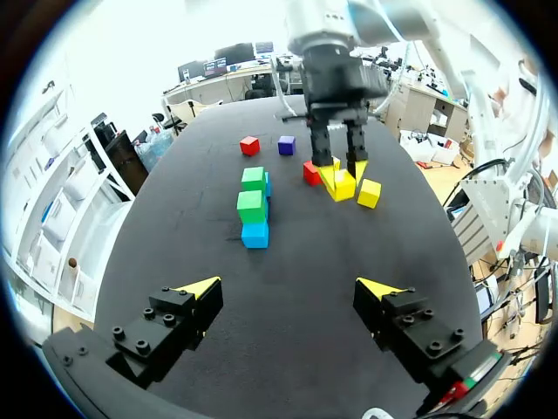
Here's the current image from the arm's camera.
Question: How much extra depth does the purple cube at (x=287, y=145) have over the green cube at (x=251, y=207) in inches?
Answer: 5.6 inches

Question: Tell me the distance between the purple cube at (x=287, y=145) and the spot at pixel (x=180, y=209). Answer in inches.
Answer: 9.7 inches

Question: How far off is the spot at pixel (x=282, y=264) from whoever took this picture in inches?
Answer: 9.1 inches

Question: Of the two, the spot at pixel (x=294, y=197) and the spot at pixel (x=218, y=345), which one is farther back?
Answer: The spot at pixel (x=294, y=197)

